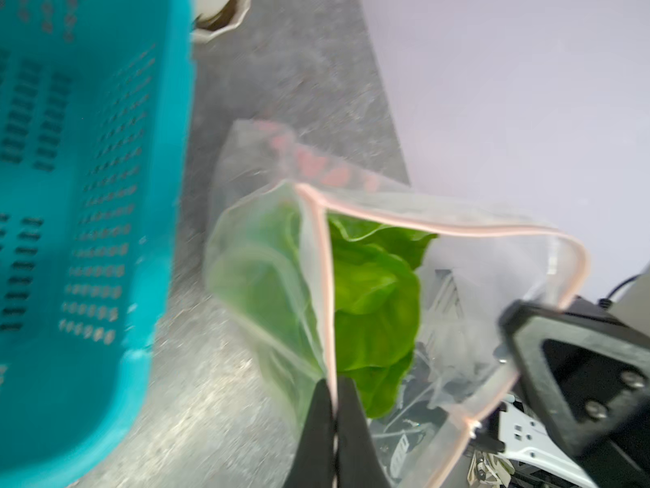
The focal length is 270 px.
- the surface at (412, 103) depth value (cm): 53.4
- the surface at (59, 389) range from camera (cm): 14.3
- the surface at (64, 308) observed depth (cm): 18.1
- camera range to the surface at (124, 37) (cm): 17.7
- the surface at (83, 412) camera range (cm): 12.9
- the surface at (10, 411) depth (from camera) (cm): 13.5
